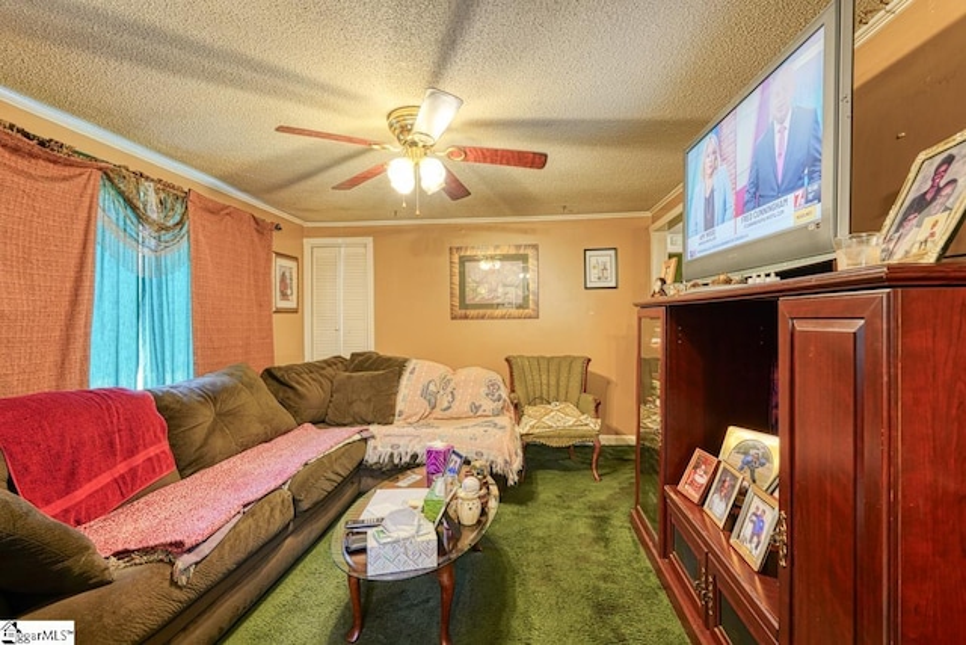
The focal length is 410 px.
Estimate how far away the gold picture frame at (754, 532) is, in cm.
135.7
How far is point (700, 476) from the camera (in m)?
1.80
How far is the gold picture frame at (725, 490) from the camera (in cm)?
160.2
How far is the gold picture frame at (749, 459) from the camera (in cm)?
160.7
